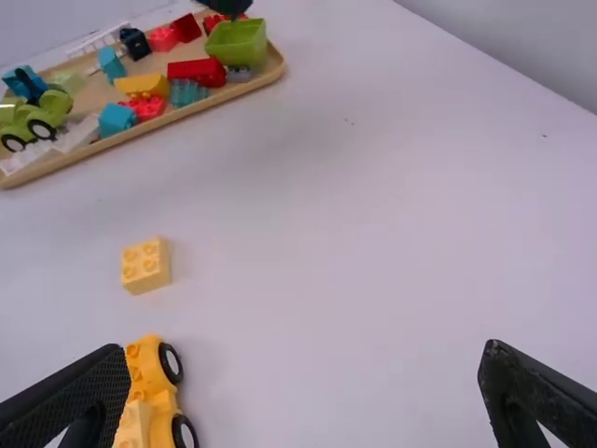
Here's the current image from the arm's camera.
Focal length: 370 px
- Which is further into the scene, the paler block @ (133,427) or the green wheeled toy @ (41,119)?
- Probably the green wheeled toy.
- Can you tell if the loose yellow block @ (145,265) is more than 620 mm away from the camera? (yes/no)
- No
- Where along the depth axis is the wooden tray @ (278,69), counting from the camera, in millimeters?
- About 437 mm.
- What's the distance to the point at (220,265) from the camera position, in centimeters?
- The camera is 29.2 cm from the point at (220,265).
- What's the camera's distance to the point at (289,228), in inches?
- 11.9 in or so.
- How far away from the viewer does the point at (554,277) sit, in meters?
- Estimated at 0.238 m.
